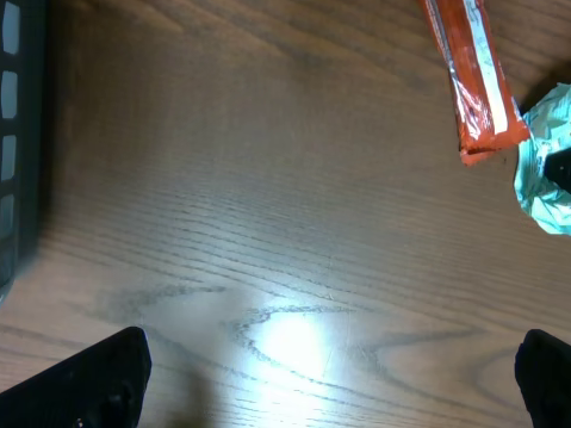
Question: Relative to my gripper, is the teal packet on the left or the right?
(a) left (b) right
Answer: b

Question: Determine if the end effector, advanced 300 mm along its pointing direction, would still be short of the teal packet.
(a) No (b) Yes
Answer: a

Question: Teleop check: in the wrist view, should I jog up or down to line up with the teal packet, and how far, in millimeters?
Answer: up 14 mm

